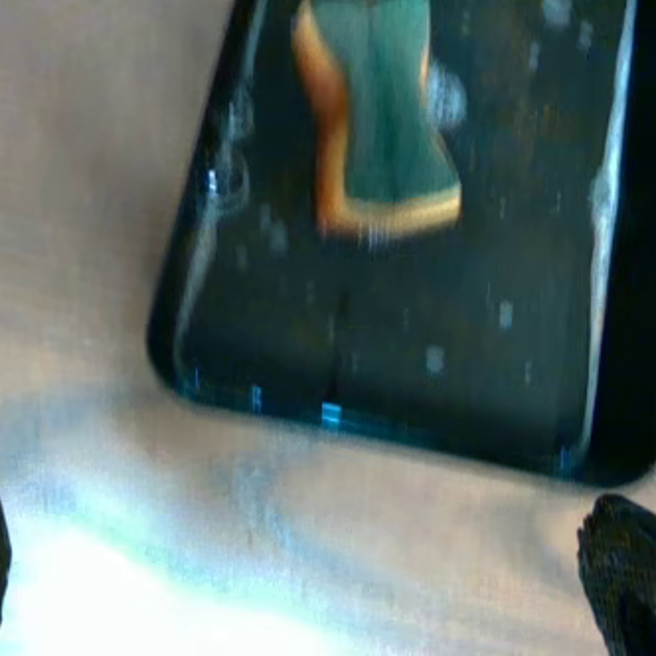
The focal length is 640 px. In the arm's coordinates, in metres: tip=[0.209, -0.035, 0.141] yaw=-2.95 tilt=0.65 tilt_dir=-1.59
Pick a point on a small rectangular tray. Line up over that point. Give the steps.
Small rectangular tray: pixel (469, 340)
Where the gripper would land: (228, 461)
Offset right in the picture ≈ 0.095 m
Offset up in the picture ≈ 0.048 m
Picture right, in the arm's axes = (cos(yaw), sin(yaw)) = (cos(-2.95), sin(-2.95)) = (-0.982, -0.190)
Picture up, in the arm's axes = (-sin(yaw), cos(yaw)) = (0.190, -0.982)
Move = offset right × picture right + offset up × picture up = 0.095 × (-0.982, -0.190) + 0.048 × (0.190, -0.982) = (-0.084, -0.065) m
Goal = tip + move = (0.209, -0.035) + (-0.084, -0.065) = (0.125, -0.100) m
Length of the move = √((-0.084)² + (-0.065)²) = 0.106 m
Lined up before the move (within 0.02 m)? 0.106 ≥ 0.02, so no
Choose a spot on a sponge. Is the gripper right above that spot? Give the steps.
Sponge: pixel (390, 188)
Where the gripper would land: (228, 461)
Offset right in the picture ≈ 0.055 m
Offset up in the picture ≈ 0.101 m
Picture right, in the arm's axes = (cos(yaw), sin(yaw)) = (cos(-2.95), sin(-2.95)) = (-0.982, -0.190)
Picture up, in the arm's axes = (-sin(yaw), cos(yaw)) = (0.190, -0.982)
Move = offset right × picture right + offset up × picture up = 0.055 × (-0.982, -0.190) + 0.101 × (0.190, -0.982) = (-0.035, -0.110) m
Goal = tip + move = (0.209, -0.035) + (-0.035, -0.110) = (0.174, -0.145) m
Length of the move = √((-0.035)² + (-0.110)²) = 0.115 m
Lined up (within 0.02 m)? 0.115 ≥ 0.02, so no
